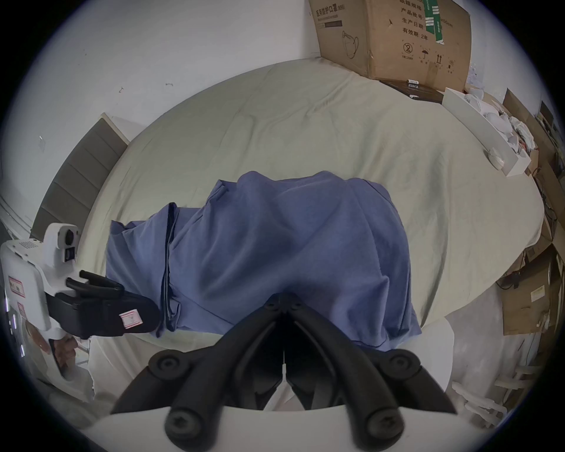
Input: The spot at pixel (x=200, y=90) or the spot at pixel (x=353, y=202): which one is farther away from the camera?
a: the spot at pixel (x=200, y=90) b: the spot at pixel (x=353, y=202)
Output: a
Input: How far would I have to move to get from the spot at pixel (x=353, y=202) to the spot at pixel (x=359, y=151) in a straight line?
a: 23 cm b: 12 cm
Output: b
Input: Guess how far the spot at pixel (x=160, y=247) is from the lens.
a: 10 cm b: 16 cm
Output: b
Input: What is the depth value of the spot at pixel (x=185, y=95)?
a: 207 cm b: 123 cm c: 73 cm d: 43 cm
Output: c
Input: How far from the camera would you say the spot at pixel (x=415, y=224) is?
a: 14 cm b: 7 cm
Output: a
Input: Which is further into the scene, the spot at pixel (x=427, y=234) or the spot at pixel (x=359, y=151)?
a: the spot at pixel (x=427, y=234) b: the spot at pixel (x=359, y=151)
Output: b
Input: How far from the spot at pixel (x=185, y=95) is the spot at pixel (x=415, y=224)?
a: 264 cm b: 62 cm c: 30 cm d: 128 cm
Output: d
